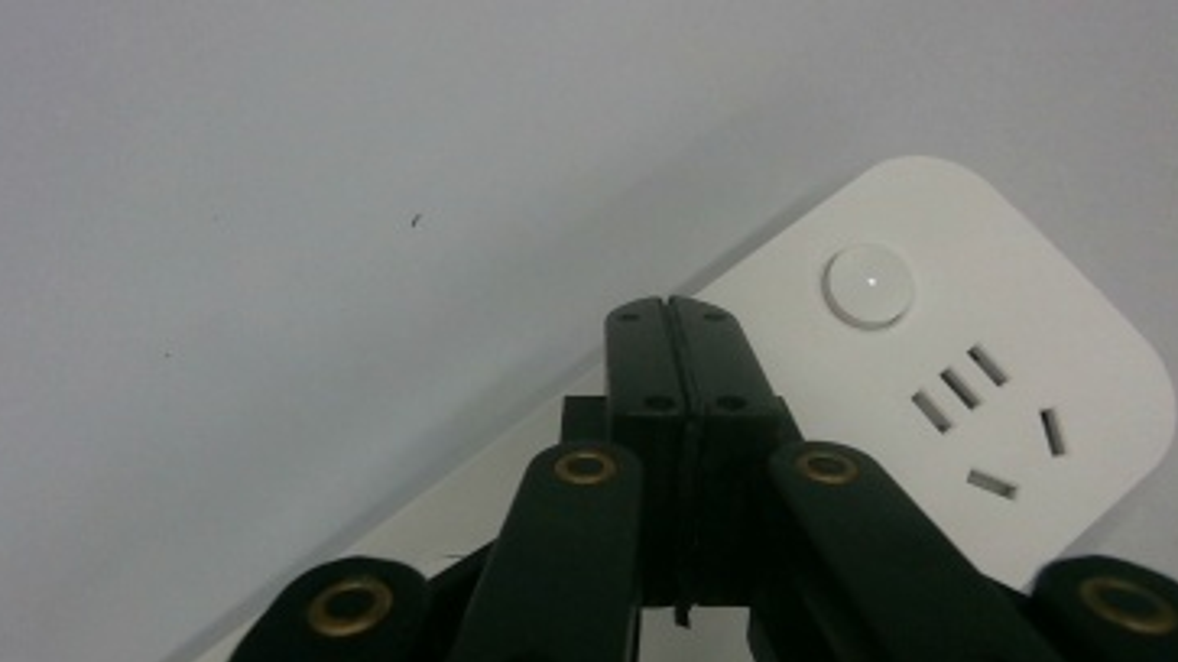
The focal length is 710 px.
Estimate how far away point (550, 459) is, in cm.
7.7
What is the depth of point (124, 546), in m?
0.138
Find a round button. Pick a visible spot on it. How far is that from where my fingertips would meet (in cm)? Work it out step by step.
Where the fingertips would meet: pixel (677, 430), depth ≈ 11.2 cm
Round button: pixel (871, 283), depth ≈ 11.7 cm
Forward = object depth - fingertip depth = 11.7 - 11.2 = 0.5 cm
Right of the fingertips ≈ 3.3 cm
Down from the fingertips ≈ -2.4 cm
Distance = sqrt(forward^2 + right^2 + down^2) = sqrt(0.5^2 + 3.3^2 + (-2.4)^2) = 4.1 cm
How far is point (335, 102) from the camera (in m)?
0.166
